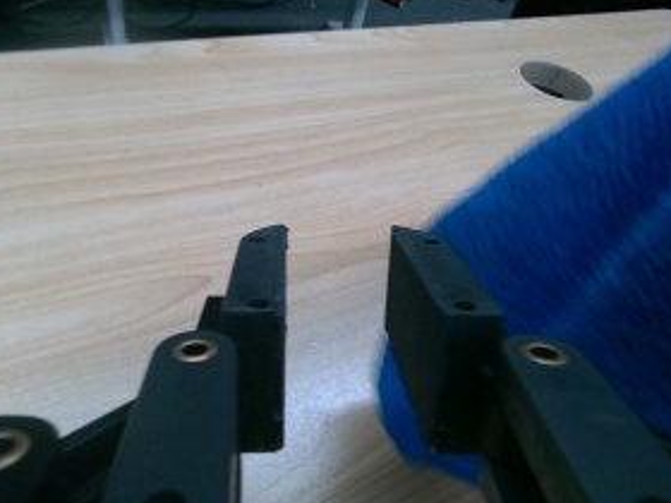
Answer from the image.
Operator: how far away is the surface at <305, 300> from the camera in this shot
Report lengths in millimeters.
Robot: 191mm
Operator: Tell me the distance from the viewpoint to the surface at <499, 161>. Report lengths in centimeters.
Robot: 27.7cm
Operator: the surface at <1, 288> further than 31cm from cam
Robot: No
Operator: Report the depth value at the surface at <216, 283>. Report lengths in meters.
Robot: 0.187m
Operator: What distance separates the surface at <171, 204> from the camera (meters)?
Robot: 0.208m
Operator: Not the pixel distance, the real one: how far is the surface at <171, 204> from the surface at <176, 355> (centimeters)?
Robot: 15.3cm
